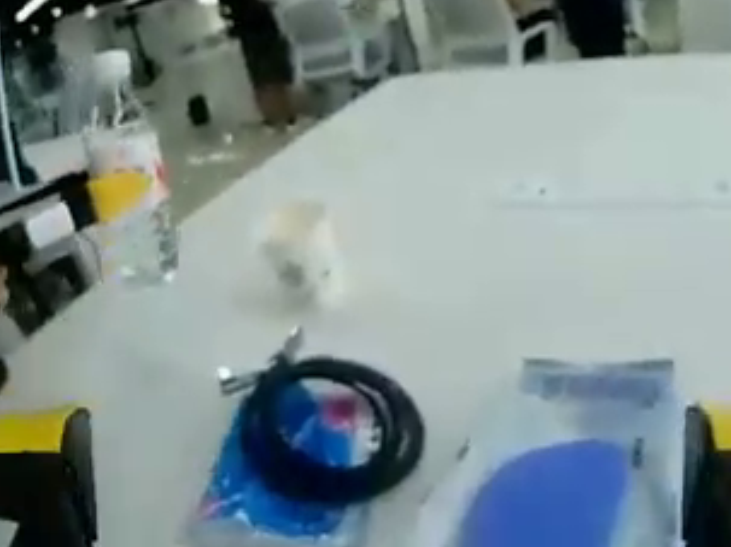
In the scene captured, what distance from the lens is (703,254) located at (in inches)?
14.19

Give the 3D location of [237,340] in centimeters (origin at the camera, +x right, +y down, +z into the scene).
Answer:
(-11.5, 6.3, 45.3)

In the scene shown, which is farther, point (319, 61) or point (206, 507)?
point (319, 61)

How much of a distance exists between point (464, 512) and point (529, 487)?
0.036m

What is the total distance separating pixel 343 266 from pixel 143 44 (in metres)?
5.209

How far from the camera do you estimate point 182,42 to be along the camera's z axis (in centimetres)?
471.9

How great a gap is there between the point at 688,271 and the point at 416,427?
24.6 cm

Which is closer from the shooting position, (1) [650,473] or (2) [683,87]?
(1) [650,473]

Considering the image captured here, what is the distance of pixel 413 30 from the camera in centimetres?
340.3

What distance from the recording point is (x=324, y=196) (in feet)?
2.208

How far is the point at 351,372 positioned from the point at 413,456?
0.072m

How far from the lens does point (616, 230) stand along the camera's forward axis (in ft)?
1.403

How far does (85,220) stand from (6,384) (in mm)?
332

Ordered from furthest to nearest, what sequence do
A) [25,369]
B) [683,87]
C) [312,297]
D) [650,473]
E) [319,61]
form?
[319,61] > [683,87] > [25,369] > [312,297] > [650,473]

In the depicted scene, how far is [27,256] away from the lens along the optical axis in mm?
278

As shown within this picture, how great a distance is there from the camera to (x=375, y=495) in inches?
10.98

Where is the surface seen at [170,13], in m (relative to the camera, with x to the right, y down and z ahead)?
(-2.087, -2.639, 4.560)

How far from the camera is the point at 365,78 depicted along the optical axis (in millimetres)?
2920

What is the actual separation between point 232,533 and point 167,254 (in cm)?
21.0

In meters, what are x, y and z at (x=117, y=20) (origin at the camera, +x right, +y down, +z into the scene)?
(-2.695, -2.578, 4.490)

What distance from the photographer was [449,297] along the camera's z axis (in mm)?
424

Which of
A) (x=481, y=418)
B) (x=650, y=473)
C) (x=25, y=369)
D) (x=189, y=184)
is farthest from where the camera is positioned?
(x=189, y=184)

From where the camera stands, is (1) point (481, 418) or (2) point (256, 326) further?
(2) point (256, 326)
